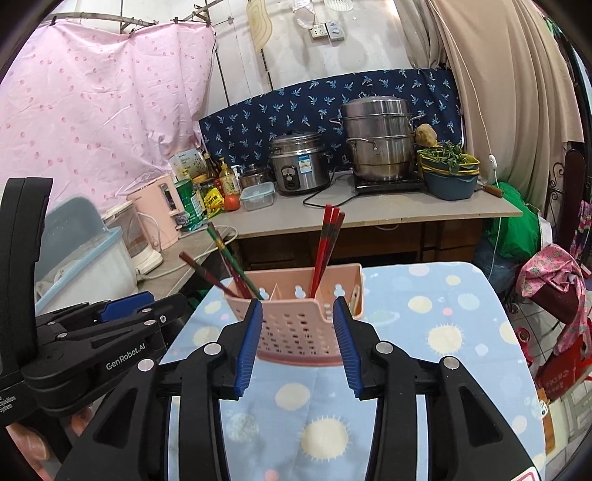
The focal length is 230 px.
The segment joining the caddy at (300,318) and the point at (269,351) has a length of 4 in.
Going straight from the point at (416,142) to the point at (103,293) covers 47 in.
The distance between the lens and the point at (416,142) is 32 in.
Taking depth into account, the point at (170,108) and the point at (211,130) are 13 in apart.
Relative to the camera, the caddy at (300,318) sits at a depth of 11 in.
